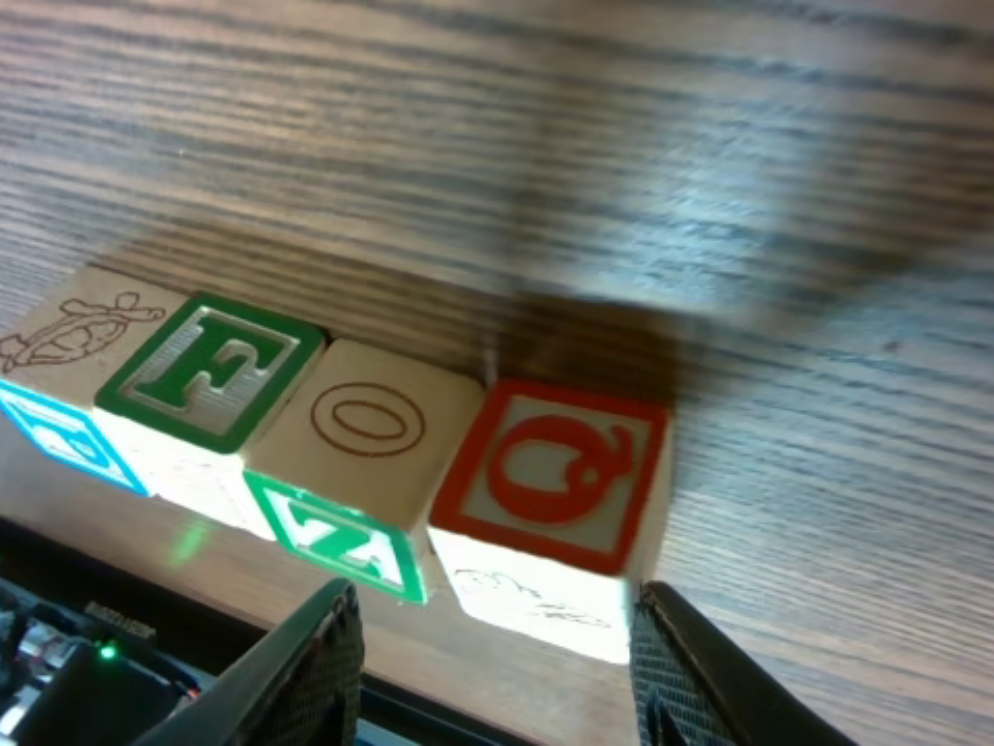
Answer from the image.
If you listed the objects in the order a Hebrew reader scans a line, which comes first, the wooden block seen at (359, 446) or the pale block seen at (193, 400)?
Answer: The wooden block.
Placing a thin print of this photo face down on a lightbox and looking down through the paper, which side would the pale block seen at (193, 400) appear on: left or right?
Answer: Right.
